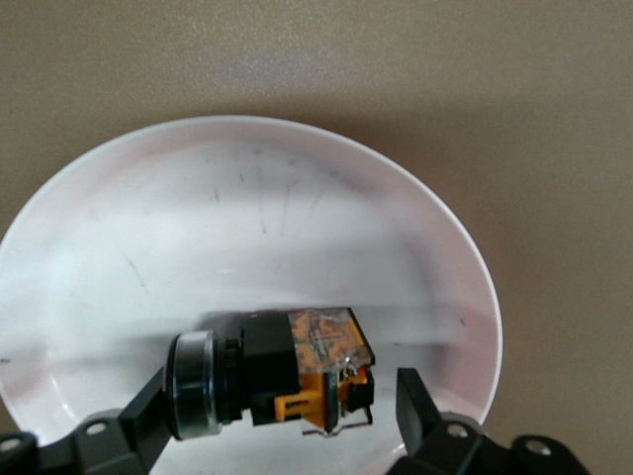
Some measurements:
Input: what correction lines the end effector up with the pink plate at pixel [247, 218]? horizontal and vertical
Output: left 1.5 cm, then up 7.0 cm
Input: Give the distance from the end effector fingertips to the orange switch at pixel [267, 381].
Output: 4.5 cm
